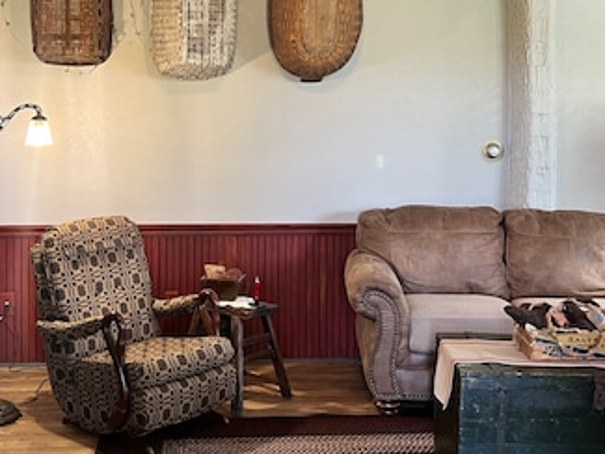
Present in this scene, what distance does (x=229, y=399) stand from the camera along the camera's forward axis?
4.00 m

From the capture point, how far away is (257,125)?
487 centimetres

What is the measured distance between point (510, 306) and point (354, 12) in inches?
72.2

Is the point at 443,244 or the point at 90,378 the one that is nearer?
the point at 90,378

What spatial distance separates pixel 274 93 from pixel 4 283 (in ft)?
6.21

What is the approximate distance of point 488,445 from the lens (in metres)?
3.29

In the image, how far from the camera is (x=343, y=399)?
4477 millimetres

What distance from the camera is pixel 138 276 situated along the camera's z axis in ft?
13.9

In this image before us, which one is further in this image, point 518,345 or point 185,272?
point 185,272

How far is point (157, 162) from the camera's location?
4792 millimetres

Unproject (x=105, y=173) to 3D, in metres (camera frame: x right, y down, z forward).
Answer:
(-1.13, -0.30, 4.75)

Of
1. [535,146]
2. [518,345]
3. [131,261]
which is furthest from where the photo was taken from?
[535,146]

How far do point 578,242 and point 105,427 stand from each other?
2.65 metres

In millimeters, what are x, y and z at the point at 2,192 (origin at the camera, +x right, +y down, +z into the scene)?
(-1706, -190, 4672)

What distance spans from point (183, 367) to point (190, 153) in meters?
1.49

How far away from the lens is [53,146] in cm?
469

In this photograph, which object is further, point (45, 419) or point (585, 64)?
point (585, 64)

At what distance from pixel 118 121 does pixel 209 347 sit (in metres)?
1.54

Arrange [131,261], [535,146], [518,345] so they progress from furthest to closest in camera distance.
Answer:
[535,146], [131,261], [518,345]

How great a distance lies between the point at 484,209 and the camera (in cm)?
490

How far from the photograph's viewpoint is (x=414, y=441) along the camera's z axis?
3907 mm

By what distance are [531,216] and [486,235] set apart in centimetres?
28

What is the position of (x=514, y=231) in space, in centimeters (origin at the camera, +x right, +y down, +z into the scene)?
(115, 2, 480)
